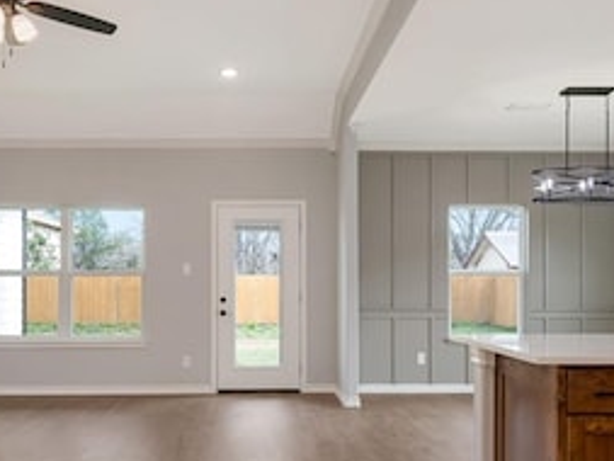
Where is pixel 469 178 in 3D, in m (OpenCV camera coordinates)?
(1.71, -0.55, 7.28)

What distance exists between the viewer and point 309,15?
4388 millimetres

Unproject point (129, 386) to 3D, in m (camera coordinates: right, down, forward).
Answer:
(-1.89, 1.66, 6.58)

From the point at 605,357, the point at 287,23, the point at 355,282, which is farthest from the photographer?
the point at 355,282

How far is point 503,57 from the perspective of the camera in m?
4.50

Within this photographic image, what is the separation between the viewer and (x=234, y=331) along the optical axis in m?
6.77

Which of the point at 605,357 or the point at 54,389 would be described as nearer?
the point at 605,357

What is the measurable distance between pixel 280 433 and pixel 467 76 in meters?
3.02

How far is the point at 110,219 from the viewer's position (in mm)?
6751

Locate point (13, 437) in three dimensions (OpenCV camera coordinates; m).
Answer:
(-2.24, 1.58, 4.62)

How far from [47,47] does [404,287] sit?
4.30 meters

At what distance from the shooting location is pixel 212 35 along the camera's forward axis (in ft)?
15.4

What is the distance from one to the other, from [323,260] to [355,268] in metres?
0.67

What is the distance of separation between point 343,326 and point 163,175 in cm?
245

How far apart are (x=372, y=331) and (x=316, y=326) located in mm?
667

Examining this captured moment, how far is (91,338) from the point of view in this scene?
6.59 meters

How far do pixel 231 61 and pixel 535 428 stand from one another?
3732mm

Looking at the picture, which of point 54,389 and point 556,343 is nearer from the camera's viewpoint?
point 556,343

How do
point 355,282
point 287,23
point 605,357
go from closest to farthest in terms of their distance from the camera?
point 605,357 < point 287,23 < point 355,282

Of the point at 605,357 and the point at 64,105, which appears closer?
the point at 605,357

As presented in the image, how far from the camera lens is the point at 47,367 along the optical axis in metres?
6.49

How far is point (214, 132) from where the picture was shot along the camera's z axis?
22.1 ft

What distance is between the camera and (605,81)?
5.25 metres
